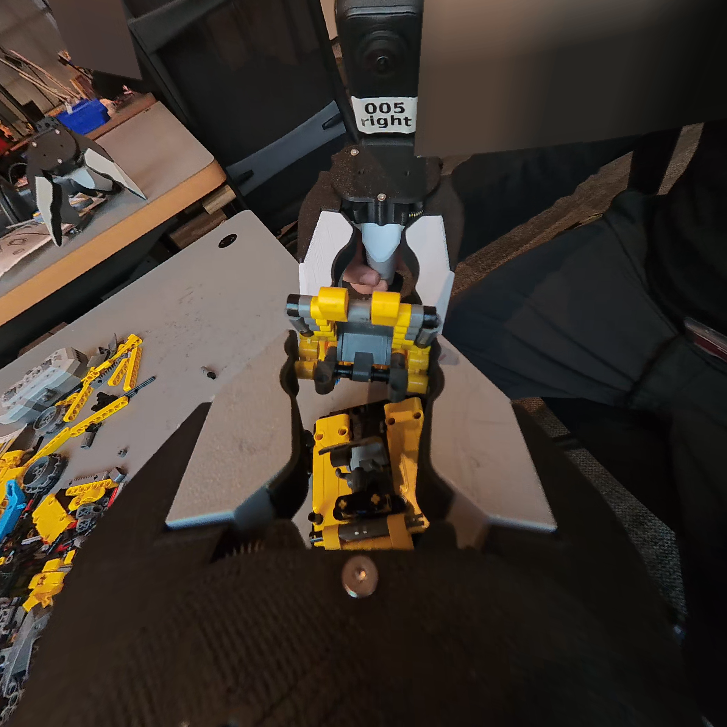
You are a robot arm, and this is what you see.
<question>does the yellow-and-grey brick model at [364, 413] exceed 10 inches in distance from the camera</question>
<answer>No.</answer>
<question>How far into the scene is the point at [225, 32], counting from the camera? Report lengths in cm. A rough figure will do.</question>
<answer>It's about 71 centimetres away.</answer>
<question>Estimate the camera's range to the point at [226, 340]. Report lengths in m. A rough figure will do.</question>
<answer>0.35 metres from the camera.</answer>
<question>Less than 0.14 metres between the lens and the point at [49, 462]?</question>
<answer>No.</answer>
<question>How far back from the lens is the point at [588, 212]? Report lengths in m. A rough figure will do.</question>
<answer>Around 1.17 metres.</answer>
